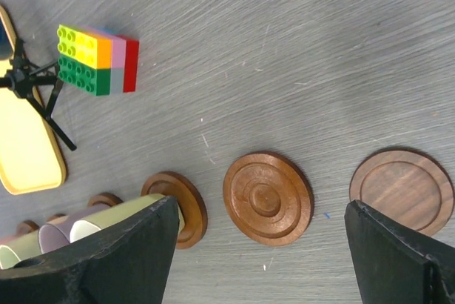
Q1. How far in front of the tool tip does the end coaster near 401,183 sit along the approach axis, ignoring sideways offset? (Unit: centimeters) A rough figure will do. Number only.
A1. 9

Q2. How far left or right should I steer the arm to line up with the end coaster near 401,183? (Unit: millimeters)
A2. right by 123

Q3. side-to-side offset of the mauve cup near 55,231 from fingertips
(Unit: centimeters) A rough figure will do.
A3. left by 29

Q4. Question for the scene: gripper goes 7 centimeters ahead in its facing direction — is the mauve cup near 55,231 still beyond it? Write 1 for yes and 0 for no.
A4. 1

